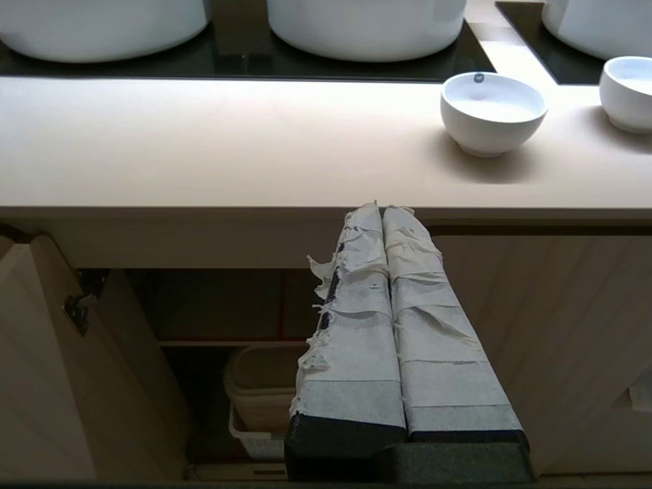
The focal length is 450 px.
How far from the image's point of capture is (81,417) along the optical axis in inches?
22.48

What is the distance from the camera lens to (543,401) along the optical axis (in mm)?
753

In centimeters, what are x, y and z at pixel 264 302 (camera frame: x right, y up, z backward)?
(-11.7, -11.4, -88.5)

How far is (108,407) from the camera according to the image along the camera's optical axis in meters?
0.631

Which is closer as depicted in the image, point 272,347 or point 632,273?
point 632,273

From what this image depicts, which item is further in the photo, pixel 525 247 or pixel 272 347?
pixel 272 347

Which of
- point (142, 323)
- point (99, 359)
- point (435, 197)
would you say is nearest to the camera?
point (435, 197)

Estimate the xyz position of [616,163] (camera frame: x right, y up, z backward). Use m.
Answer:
(0.336, 0.093, -0.509)

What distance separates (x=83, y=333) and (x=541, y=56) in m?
0.777

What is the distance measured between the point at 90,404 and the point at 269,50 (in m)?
0.564

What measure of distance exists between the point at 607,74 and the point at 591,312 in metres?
0.297

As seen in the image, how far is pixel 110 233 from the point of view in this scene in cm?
47.6

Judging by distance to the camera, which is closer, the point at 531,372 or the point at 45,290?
the point at 45,290

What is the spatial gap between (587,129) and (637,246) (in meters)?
0.165

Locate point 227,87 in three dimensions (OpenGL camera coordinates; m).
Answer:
(-0.134, 0.213, -0.626)

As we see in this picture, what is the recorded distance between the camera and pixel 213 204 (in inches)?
17.64

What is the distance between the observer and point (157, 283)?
90.7 cm

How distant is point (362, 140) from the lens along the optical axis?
0.536 metres

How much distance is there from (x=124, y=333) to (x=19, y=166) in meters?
0.280

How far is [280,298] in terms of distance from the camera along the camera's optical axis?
894 millimetres

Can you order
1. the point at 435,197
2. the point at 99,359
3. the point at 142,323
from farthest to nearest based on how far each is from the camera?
1. the point at 142,323
2. the point at 99,359
3. the point at 435,197

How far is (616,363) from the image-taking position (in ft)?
2.195

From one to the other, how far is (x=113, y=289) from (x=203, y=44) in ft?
1.313
